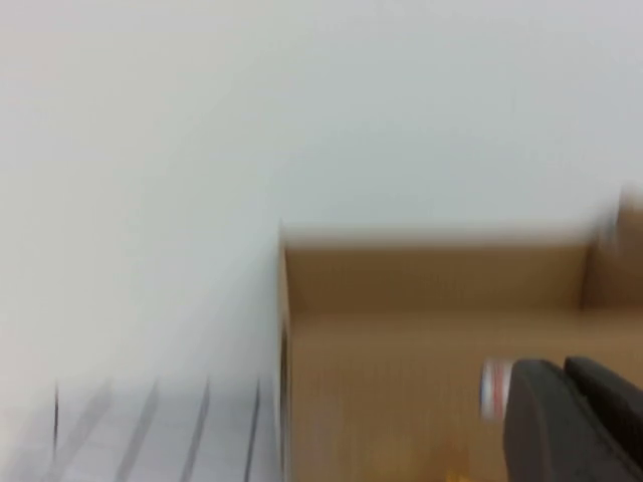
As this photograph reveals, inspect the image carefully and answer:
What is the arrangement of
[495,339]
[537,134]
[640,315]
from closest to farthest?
[495,339] → [640,315] → [537,134]

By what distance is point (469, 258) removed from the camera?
22.39 inches

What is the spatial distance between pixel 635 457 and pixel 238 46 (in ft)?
1.577

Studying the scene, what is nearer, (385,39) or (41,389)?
(385,39)

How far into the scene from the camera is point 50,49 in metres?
0.495

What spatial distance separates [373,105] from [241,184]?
0.136 metres

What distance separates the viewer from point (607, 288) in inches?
21.52

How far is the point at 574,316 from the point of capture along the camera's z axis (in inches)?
23.44

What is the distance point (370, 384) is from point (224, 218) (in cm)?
24.4

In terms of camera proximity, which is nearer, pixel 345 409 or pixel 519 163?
pixel 345 409

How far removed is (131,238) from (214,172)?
3.85 inches

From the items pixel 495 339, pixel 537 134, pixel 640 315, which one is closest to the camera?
pixel 495 339

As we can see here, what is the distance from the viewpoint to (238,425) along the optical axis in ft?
1.727

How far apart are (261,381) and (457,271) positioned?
21.7 centimetres

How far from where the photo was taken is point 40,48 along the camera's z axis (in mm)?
494

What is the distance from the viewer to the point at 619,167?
0.569 metres

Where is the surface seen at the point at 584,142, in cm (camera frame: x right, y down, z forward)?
(24.3, -9.8, 55.9)

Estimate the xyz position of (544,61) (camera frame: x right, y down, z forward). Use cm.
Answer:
(19.7, -16.4, 53.3)

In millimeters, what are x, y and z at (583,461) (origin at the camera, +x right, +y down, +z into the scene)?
(34, 27, 77)

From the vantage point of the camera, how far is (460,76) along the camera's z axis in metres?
0.532

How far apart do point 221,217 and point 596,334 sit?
1.063 ft

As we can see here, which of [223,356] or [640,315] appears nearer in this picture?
[640,315]

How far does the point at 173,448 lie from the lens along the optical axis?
0.495 metres
